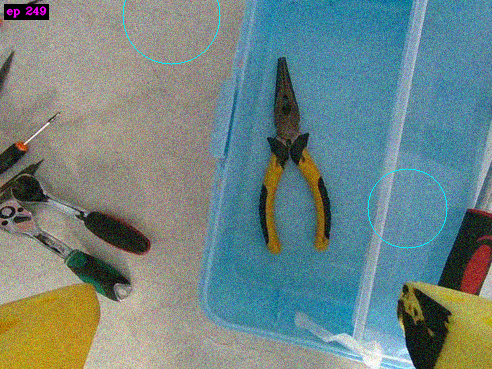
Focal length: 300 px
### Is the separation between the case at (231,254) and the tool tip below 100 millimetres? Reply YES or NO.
NO

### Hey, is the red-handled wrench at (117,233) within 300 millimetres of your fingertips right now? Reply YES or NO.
YES

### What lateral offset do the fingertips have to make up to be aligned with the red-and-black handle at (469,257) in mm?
right 119

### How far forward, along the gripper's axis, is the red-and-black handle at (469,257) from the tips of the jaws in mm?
58

